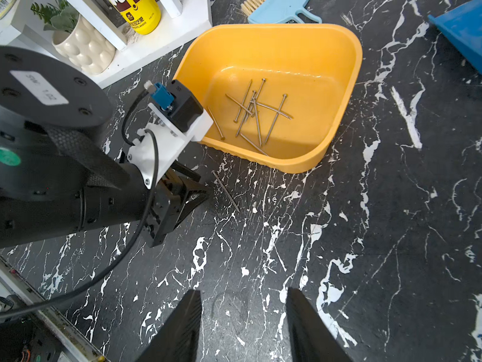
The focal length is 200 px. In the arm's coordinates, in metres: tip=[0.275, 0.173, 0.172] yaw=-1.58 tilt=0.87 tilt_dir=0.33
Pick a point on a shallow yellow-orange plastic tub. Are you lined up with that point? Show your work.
Shallow yellow-orange plastic tub: at (307, 58)
Where the gripper would land if it went straight down: (295, 276)
Error right in the picture ≈ 0.043 m
Error up in the picture ≈ 0.256 m
Picture right, in the arm's axes = (cos(yaw), sin(yaw)) = (cos(-1.58), sin(-1.58)) = (-0.009, -1.000)
Picture up, in the arm's axes = (-sin(yaw), cos(yaw)) = (1.000, -0.009)
Move = error right × picture right + error up × picture up = 0.043 × (-0.009, -1.000) + 0.256 × (1.000, -0.009) = (0.256, -0.045) m
Goal = tip + move = (0.275, 0.173) + (0.256, -0.045) = (0.531, 0.128) m
Distance to move = √(0.256² + (-0.045)²) = 0.260 m
Lined up (within 0.02 m)? 0.260 ≥ 0.02, so no
